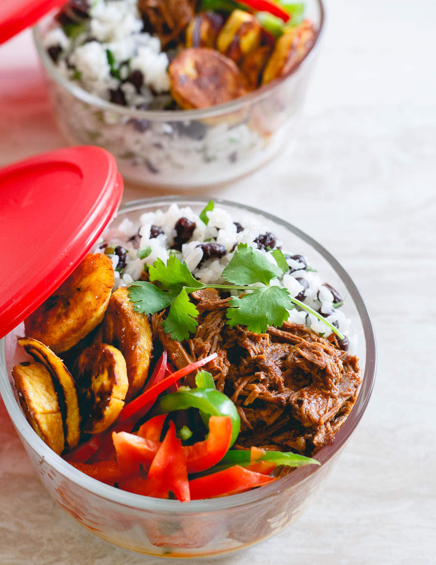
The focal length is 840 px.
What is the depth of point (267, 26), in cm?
53.4
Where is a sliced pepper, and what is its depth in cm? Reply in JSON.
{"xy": [267, 456], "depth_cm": 32.6}
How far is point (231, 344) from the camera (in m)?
0.363
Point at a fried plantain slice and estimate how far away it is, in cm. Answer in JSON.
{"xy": [63, 382], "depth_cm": 34.5}
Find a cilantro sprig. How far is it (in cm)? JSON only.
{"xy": [239, 309], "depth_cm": 35.9}
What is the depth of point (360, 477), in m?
0.416
